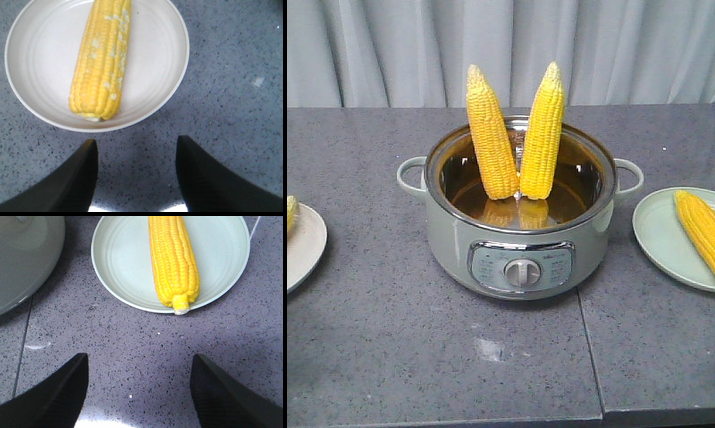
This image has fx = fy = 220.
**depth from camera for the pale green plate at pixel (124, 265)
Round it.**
about 29 centimetres

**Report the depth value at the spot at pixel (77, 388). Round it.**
about 10 centimetres

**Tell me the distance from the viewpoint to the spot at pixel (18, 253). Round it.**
about 23 centimetres

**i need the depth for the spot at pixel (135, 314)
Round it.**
about 27 centimetres

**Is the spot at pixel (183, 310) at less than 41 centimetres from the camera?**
yes

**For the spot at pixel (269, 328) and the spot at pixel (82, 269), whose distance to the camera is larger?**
the spot at pixel (82, 269)

